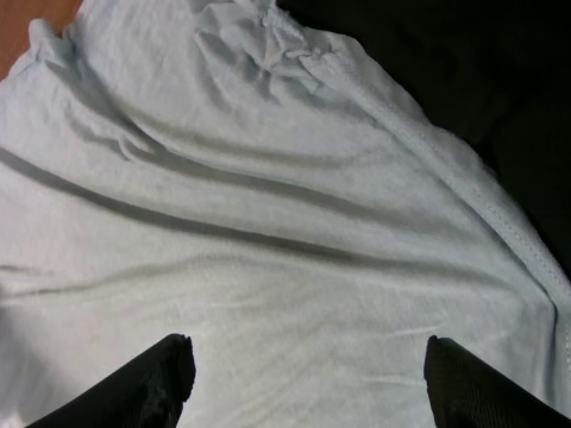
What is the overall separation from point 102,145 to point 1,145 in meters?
0.17

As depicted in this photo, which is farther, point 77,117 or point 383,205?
point 77,117

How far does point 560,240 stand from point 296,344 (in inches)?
6.29

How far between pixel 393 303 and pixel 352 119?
10.5 centimetres

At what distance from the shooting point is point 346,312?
22.6cm

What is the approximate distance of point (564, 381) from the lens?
170 mm

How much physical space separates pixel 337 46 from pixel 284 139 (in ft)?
0.20

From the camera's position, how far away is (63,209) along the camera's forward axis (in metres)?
0.36

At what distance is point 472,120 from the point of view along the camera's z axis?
0.536 feet

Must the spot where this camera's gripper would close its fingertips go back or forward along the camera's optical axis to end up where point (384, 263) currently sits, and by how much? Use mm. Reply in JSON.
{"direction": "forward", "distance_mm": 117}

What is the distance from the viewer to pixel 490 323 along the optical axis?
18.5 centimetres

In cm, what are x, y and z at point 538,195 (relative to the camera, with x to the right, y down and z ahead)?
(10.8, -0.8, 15.8)

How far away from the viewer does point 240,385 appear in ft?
0.90

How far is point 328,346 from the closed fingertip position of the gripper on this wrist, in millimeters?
149

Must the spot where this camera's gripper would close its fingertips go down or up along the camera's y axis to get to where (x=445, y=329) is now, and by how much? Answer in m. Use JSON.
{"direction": "down", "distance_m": 0.026}

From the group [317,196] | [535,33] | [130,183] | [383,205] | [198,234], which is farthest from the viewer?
[130,183]

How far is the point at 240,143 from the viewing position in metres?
0.25

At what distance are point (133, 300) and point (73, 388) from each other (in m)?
0.14

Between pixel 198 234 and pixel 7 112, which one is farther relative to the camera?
pixel 7 112

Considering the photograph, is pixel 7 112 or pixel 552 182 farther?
pixel 7 112

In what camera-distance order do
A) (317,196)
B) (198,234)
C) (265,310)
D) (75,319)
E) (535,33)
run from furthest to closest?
(75,319)
(198,234)
(265,310)
(317,196)
(535,33)

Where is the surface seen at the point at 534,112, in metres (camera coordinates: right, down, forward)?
(0.100, -0.041, 0.148)

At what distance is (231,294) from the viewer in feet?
0.89

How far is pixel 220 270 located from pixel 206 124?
101 mm

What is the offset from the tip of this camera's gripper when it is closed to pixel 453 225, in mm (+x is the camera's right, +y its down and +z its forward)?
(79, -29, 95)

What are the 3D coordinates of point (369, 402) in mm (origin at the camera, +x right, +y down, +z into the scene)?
(50, 111, 224)

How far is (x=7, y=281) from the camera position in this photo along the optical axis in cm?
42.8
